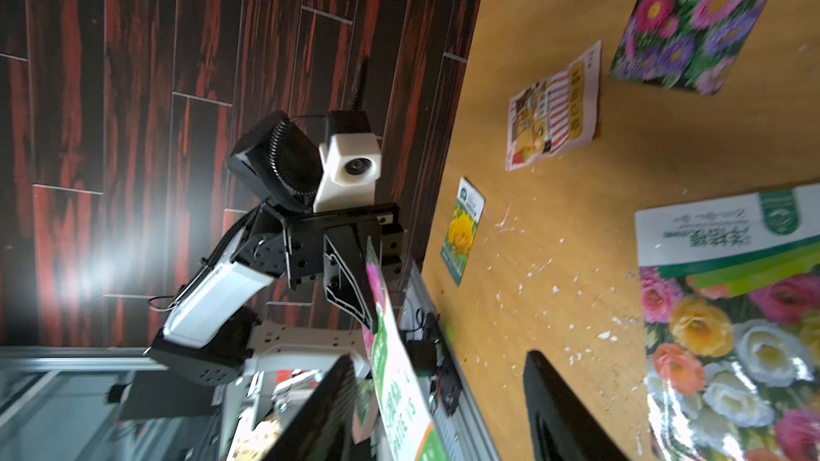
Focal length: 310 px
Distance from the claw tips to the cartoon-shop packet is estimated at 376 mm.
